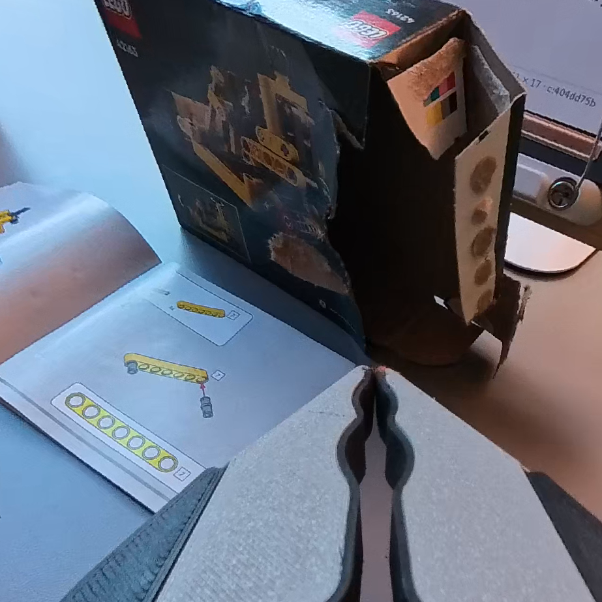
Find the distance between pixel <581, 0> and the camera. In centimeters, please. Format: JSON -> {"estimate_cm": 22}
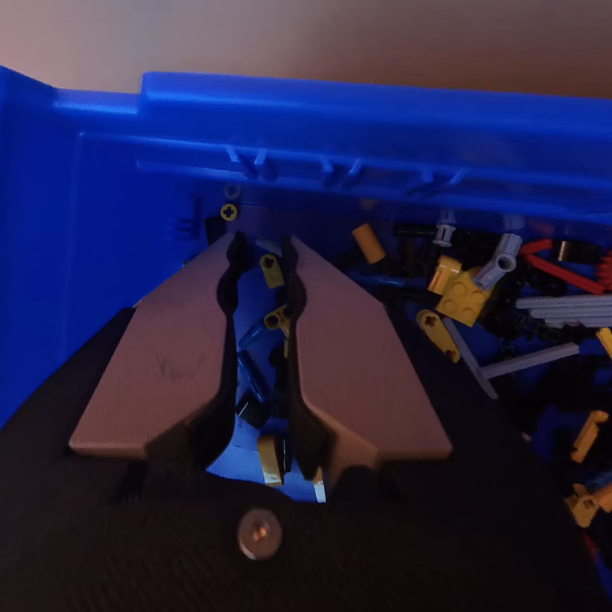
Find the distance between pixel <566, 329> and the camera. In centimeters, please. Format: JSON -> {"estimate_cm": 16}
